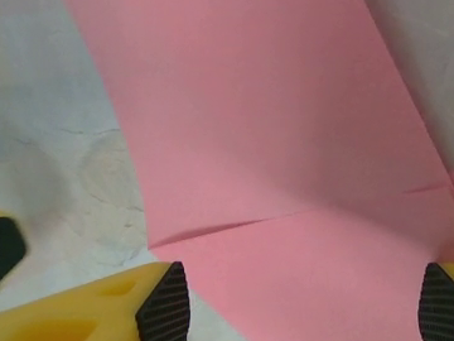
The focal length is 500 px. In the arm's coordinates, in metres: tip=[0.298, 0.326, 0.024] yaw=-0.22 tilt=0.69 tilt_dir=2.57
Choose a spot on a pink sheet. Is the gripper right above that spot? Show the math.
Pink sheet: pixel (264, 106)
Where the gripper would land: (350, 252)
Error right in the image ≈ -0.022 m
Error up in the image ≈ 0.028 m
Image right, in the arm's axes = (cos(yaw), sin(yaw)) = (cos(-0.22), sin(-0.22)) = (0.976, -0.218)
Image up, in the arm's axes = (-sin(yaw), cos(yaw)) = (0.218, 0.976)
Move = error right × image right + error up × image up = -0.022 × (0.976, -0.218) + 0.028 × (0.218, 0.976) = (-0.015, 0.032) m
Target = tip + move = (0.298, 0.326) + (-0.015, 0.032) = (0.283, 0.358) m
Distance to move = √((-0.015)² + 0.032²) = 0.035 m
Lined up (within 0.02 m)? 0.035 ≥ 0.02, so no
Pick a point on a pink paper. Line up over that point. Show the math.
Pink paper: pixel (328, 308)
Where the gripper would land: (350, 252)
Error right in the image ≈ -0.006 m
Error up in the image ≈ -0.017 m
Image right, in the arm's axes = (cos(yaw), sin(yaw)) = (cos(-0.22), sin(-0.22)) = (0.976, -0.218)
Image up, in the arm's axes = (-sin(yaw), cos(yaw)) = (0.218, 0.976)
Move = error right × image right + error up × image up = -0.006 × (0.976, -0.218) + (-0.017) × (0.218, 0.976) = (-0.010, -0.015) m
Target = tip + move = (0.298, 0.326) + (-0.010, -0.015) = (0.288, 0.311) m
Distance to move = √((-0.010)² + (-0.015)²) = 0.018 m
Lined up to begin with (within 0.02 m)? 0.018 < 0.02, so yes
